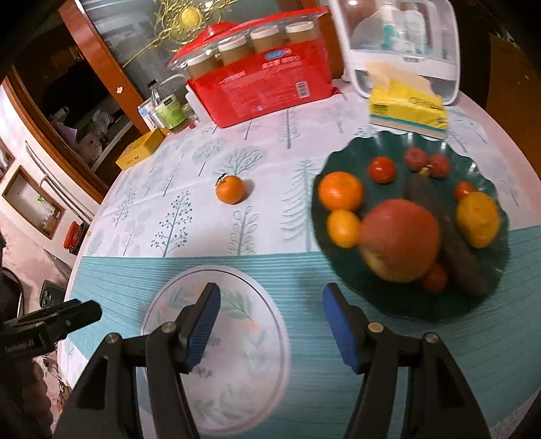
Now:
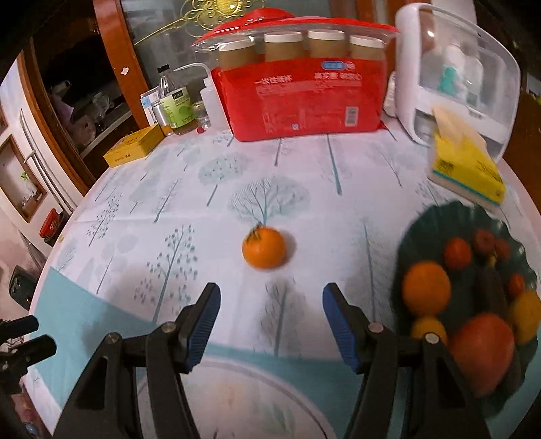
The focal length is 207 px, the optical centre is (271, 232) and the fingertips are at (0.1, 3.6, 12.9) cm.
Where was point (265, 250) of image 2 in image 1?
[229, 189]
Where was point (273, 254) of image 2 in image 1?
[235, 191]
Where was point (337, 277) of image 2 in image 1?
[281, 200]
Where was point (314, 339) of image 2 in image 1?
[264, 240]
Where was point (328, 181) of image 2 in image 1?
[282, 141]
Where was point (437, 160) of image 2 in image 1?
[371, 105]
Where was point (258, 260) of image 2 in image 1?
[226, 196]
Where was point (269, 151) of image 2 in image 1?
[242, 130]
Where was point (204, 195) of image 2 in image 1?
[196, 170]
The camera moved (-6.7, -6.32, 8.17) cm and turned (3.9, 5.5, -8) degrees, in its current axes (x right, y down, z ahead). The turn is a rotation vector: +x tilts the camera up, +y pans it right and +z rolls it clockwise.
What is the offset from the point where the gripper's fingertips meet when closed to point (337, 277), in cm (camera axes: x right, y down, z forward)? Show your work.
Match in image 1: (281, 200)
Lens distortion: small
With the camera's turn undone = (281, 200) rotated by (-3.9, -5.5, 8) degrees = (265, 215)
Shift in x = 265 - 337 = -72 px
Pixels from centre = 265 - 271 = -6 px
Depth = (focal length · move right - pixels from centre · move ahead) / shift = (207 · (-6.7) - (-6) · 8.17) / (-72) = (-1386.9 - (-49.02)) / (-72) = -1337.88 / (-72) = 18.6 cm
Right of the camera ≈ 6.3 cm
Down from the camera ≈ 4.2 cm
From the fingertips = (right, down, depth) - fingertips = (6.3, 4.2, 18.6) - (0.1, 3.6, 12.9) = (6.2, 0.6, 5.7) cm
Between the fingers? no
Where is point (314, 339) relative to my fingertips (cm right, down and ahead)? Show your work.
Match in image 1: (264, 240)
Lens distortion: too large to triangulate
Estimated depth ≈ 14.7 cm
Right of the camera ≈ 3.5 cm
Down from the camera ≈ 8.6 cm
From the fingertips = (right, down, depth) - fingertips = (3.5, 8.6, 14.7) - (0.1, 3.6, 12.9) = (3.4, 5.0, 1.8) cm
Between the fingers? no
